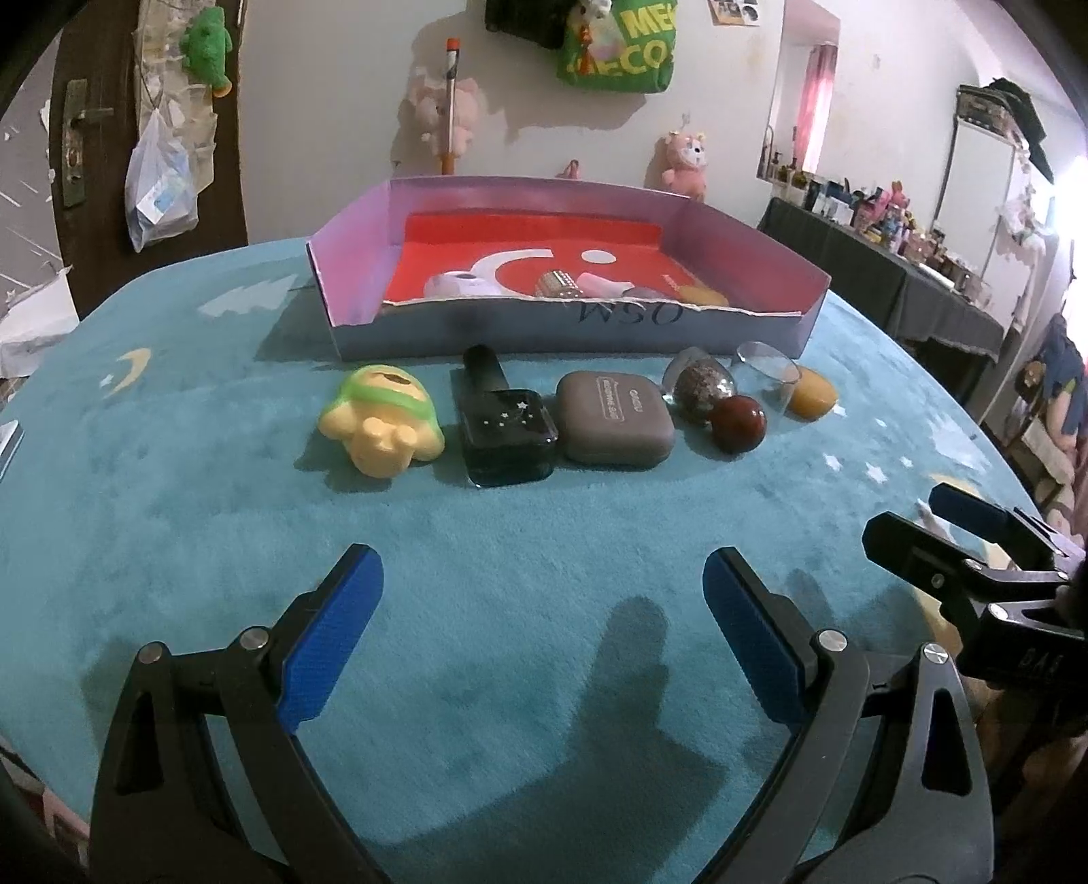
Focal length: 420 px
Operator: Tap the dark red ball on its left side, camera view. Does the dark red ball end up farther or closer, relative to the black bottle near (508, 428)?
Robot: farther
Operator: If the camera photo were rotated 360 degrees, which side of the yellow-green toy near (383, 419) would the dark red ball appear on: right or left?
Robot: right
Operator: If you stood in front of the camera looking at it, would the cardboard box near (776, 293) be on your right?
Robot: no
